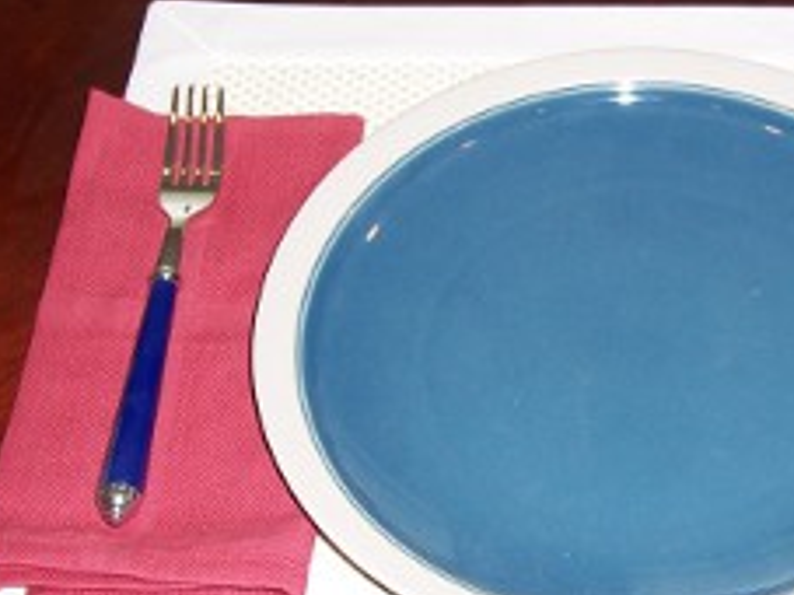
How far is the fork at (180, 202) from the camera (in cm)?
65.2
